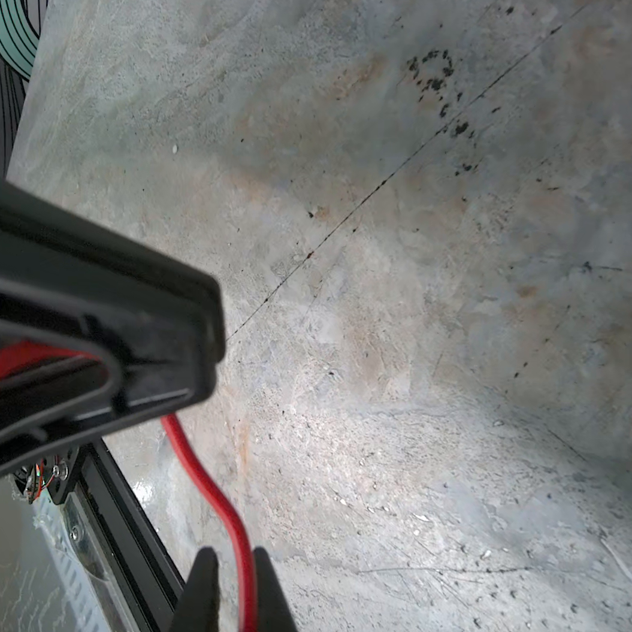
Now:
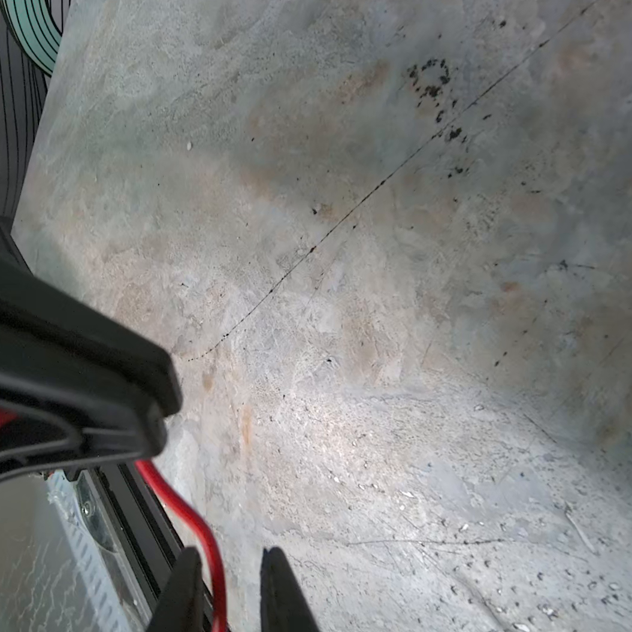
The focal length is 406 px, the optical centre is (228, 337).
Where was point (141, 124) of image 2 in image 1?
[124, 127]
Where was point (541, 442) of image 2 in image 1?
[569, 460]
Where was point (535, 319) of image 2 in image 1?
[558, 326]
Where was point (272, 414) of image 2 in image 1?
[271, 431]
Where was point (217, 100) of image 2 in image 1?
[203, 100]
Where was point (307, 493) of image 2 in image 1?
[311, 516]
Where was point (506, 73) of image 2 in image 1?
[515, 63]
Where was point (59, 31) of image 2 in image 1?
[36, 34]
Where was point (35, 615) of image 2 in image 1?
out of view
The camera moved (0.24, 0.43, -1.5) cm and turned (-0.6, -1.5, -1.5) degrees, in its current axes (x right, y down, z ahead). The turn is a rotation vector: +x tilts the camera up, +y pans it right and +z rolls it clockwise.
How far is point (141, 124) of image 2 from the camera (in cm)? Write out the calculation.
In image 1: (124, 127)
Lens distortion: small, but non-square pixels can throw off triangulation
Estimated depth ≈ 34.3 cm
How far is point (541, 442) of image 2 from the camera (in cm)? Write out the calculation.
In image 1: (569, 460)
Lens distortion: small, but non-square pixels can throw off triangulation
Estimated depth ≈ 14.5 cm
